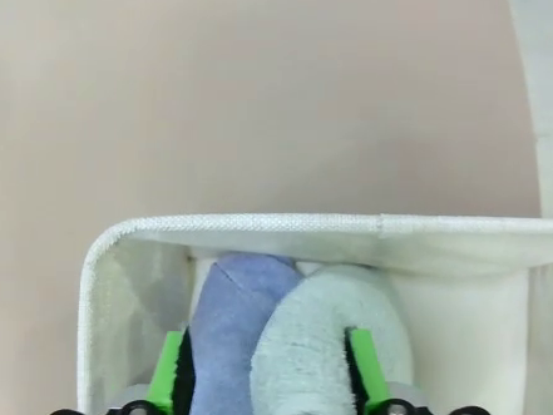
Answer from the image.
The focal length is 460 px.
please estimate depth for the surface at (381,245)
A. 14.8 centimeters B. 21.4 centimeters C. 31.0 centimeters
B

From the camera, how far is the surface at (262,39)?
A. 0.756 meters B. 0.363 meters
B

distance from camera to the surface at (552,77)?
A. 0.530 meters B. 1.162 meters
B

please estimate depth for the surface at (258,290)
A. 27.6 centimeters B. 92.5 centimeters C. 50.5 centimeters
A

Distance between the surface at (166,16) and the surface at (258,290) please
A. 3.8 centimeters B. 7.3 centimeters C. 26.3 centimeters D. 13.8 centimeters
C

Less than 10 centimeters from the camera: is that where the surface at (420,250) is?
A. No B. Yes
A

